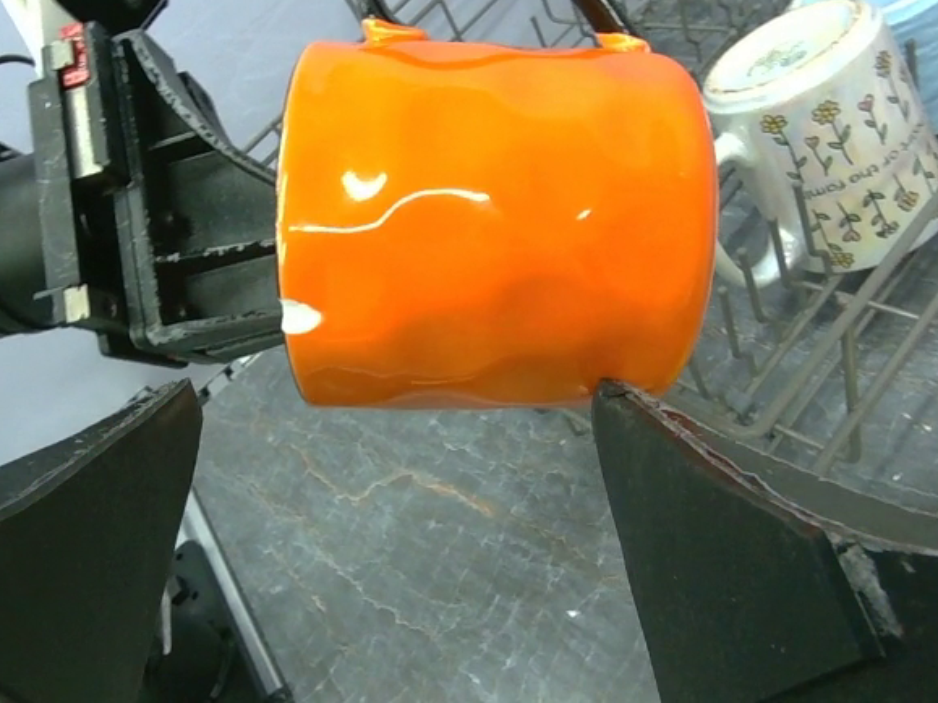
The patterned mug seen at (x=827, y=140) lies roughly 29.1 cm from the fingertips.
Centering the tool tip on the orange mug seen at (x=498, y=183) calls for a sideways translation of 2.0 cm right.
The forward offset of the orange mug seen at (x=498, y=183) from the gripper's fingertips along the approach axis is 2.1 cm.
